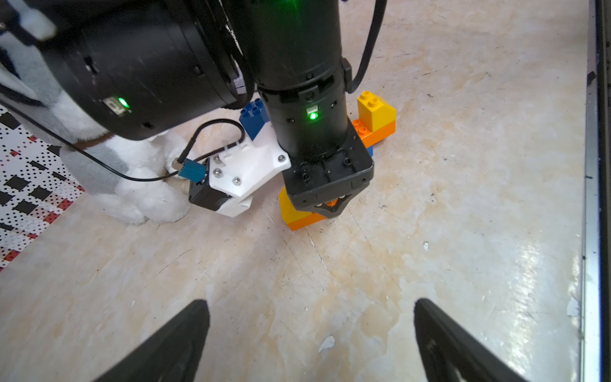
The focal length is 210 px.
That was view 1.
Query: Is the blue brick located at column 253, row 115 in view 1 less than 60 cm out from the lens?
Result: Yes.
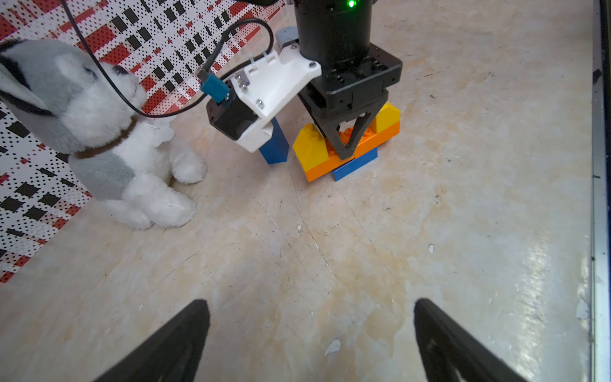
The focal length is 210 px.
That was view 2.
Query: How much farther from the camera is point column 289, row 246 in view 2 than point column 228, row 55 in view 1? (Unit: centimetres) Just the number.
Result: 15.4
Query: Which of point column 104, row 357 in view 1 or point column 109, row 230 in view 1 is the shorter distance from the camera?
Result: point column 104, row 357 in view 1
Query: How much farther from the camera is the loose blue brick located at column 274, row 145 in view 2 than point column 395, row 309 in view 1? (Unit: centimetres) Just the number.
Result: 11.7
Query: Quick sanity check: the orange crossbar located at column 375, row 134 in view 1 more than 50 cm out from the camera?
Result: No.
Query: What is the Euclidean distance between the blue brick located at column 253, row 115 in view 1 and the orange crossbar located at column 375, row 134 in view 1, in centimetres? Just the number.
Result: 15.4
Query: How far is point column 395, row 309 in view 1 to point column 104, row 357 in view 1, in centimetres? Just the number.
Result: 31.9
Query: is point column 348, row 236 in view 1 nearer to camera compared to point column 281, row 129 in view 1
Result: No.
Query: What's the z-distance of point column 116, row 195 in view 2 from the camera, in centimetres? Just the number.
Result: 28.7
